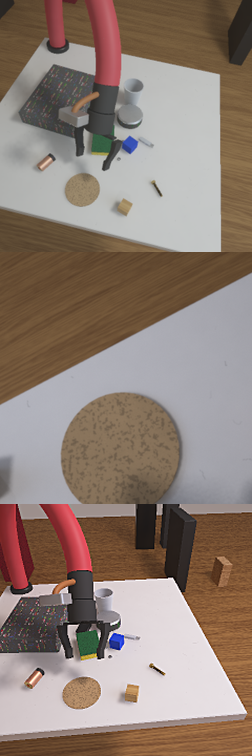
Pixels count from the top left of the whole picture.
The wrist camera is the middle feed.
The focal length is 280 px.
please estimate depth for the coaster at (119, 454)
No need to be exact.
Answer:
215 millimeters.
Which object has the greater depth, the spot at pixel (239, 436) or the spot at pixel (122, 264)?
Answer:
The spot at pixel (122, 264).
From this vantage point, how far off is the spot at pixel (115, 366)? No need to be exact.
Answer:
256 millimeters.
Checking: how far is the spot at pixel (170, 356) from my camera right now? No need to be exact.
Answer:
248 millimeters.
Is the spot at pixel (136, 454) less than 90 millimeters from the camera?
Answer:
Nope.
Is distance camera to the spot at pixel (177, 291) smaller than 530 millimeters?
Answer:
Nope.
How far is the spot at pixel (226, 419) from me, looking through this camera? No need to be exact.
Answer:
213 millimeters.
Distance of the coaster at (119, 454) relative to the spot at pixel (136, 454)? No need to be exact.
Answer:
13 millimeters.
